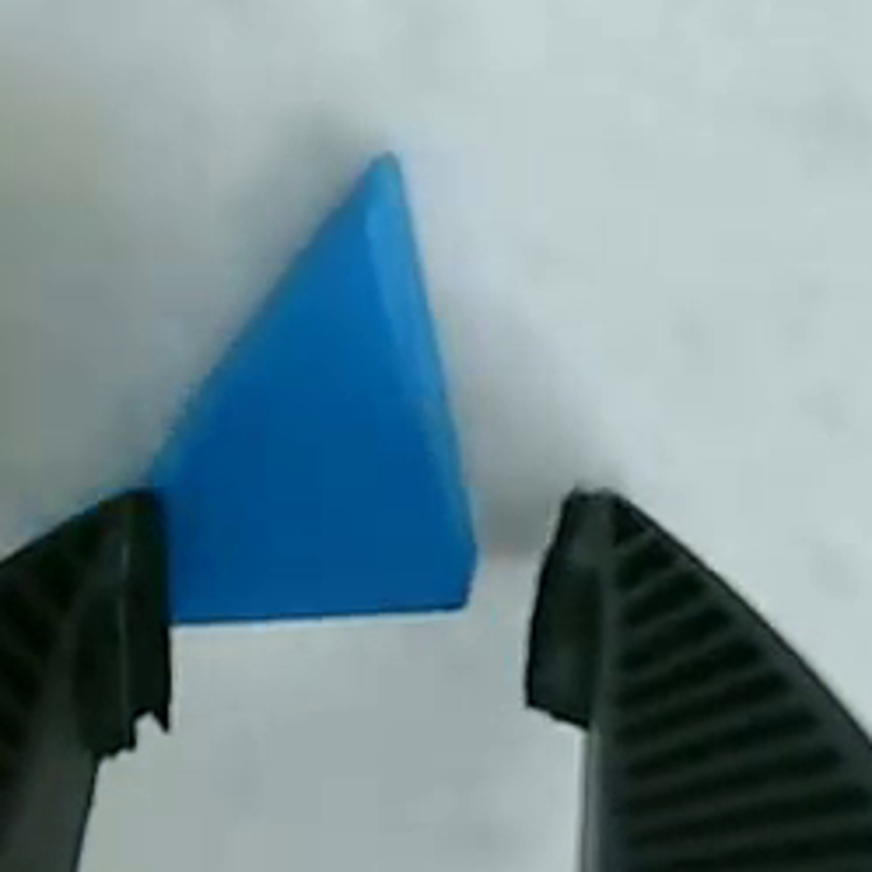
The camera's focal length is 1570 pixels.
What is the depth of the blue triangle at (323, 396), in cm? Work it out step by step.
True size ≈ 2.0 cm
Edge pixels: (181, 417), (448, 379)
Size in the image = sqrt((448 - 181)^2 + (417 - 379)^2) = 270 px
Distance from the camera = focal length * true size / size in the image = 1570 * 2.0 / 270 = 11.6 cm
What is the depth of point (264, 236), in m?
0.108
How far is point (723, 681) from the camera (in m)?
0.102
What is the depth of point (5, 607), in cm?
10.8
